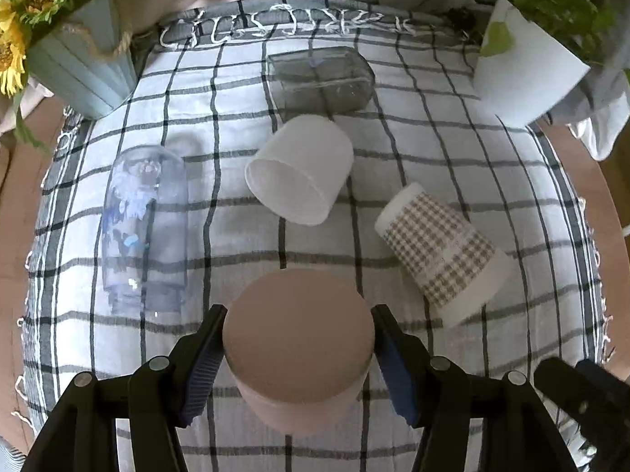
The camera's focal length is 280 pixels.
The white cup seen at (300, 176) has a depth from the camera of 0.172 metres.
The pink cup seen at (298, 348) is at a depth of 0.088 metres.
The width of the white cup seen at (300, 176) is 0.061 metres.
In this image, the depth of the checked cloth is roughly 0.264 metres.
